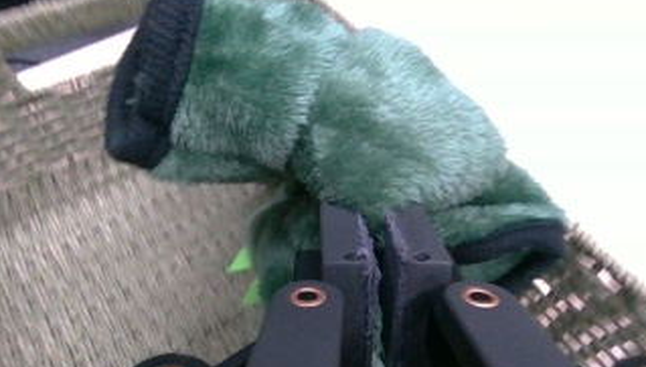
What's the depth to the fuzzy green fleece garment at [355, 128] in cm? 10.3
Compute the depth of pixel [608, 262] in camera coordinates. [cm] 16.4
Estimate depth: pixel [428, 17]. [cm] 44.0
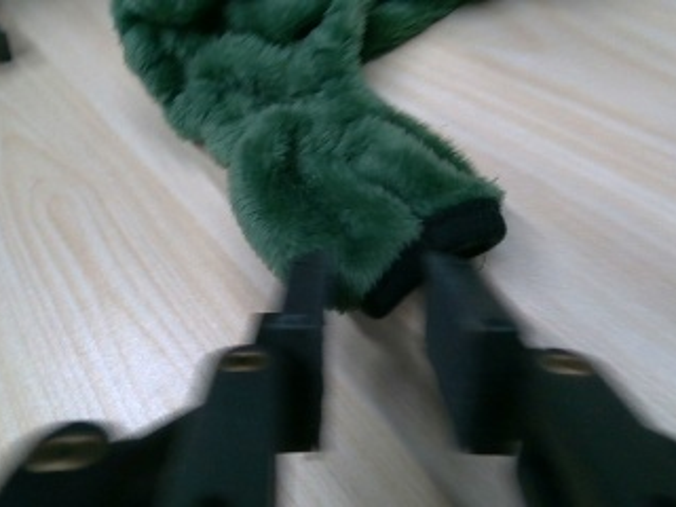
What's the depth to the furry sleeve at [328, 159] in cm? 12.5
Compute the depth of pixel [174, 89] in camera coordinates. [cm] 16.8
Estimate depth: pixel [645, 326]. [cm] 11.6
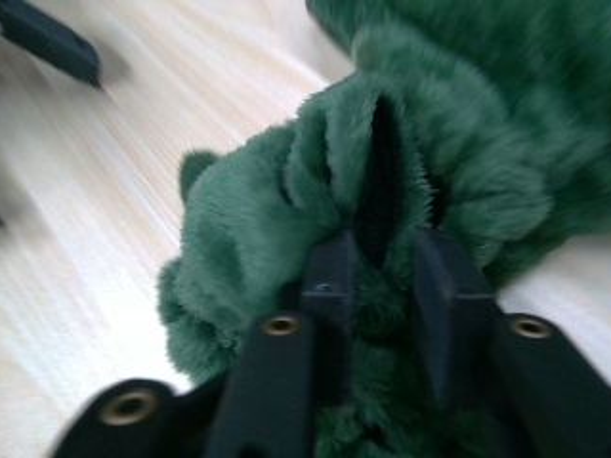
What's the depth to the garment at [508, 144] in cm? 10.4
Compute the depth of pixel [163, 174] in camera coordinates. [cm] 17.2
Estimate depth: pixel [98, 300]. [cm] 15.3
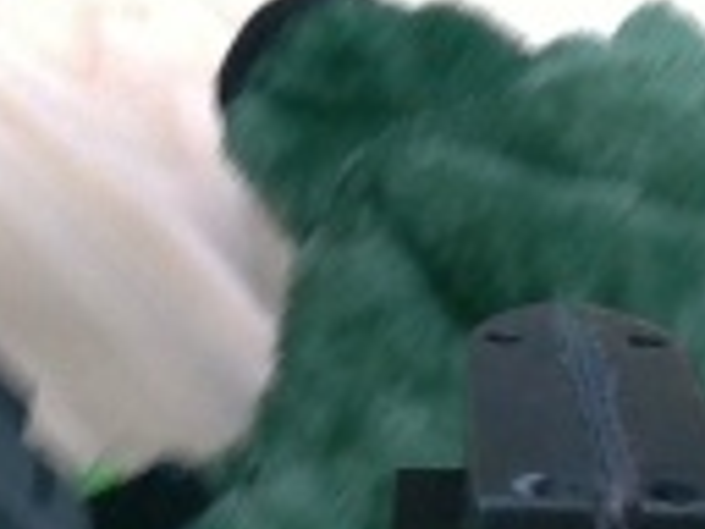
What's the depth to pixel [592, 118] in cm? 18.9
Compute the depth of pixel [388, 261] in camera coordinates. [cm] 19.1
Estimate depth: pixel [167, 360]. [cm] 23.3
